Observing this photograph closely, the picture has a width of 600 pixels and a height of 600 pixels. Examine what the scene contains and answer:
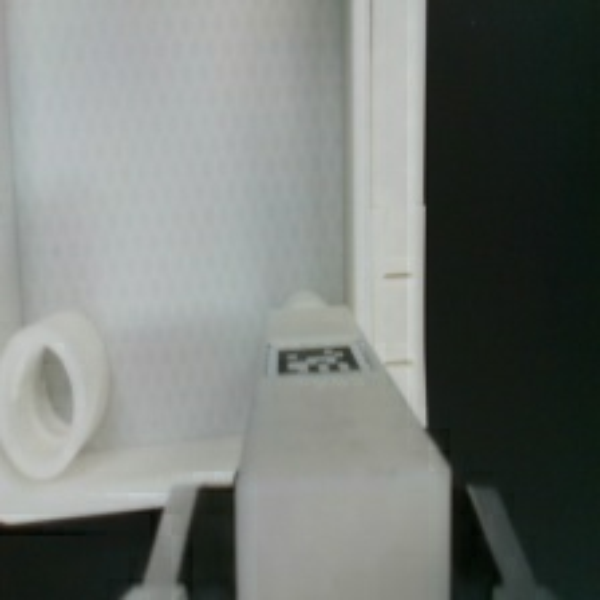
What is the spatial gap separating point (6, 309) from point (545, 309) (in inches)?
9.30

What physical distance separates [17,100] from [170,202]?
0.216 feet

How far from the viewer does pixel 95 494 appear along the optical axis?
0.545 feet

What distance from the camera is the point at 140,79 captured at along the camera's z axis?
7.10 inches

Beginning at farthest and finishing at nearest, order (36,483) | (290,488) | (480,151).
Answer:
1. (480,151)
2. (36,483)
3. (290,488)

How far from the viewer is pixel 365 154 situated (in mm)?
165

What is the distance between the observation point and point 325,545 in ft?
0.21

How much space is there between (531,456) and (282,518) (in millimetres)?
184

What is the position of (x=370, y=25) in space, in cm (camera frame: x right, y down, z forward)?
(2.5, -5.8, 16.1)

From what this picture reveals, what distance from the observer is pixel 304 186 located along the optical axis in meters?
0.19

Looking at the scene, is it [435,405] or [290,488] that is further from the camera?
[435,405]

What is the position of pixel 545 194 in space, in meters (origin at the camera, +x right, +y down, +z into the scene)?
(0.112, -0.026, 0.197)

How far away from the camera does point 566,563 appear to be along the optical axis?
211 mm

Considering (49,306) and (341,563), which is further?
(49,306)

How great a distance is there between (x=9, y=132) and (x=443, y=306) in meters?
0.19

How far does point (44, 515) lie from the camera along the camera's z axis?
0.17m

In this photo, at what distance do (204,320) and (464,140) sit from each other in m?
0.13

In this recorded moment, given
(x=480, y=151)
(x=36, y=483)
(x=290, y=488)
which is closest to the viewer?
(x=290, y=488)

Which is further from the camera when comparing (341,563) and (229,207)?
(229,207)

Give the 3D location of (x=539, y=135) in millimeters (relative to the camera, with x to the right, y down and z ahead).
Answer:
(108, -41, 195)

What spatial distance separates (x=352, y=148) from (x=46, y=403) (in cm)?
14.2

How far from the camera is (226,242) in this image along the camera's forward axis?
0.617 feet

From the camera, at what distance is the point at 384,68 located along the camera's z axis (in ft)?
0.53
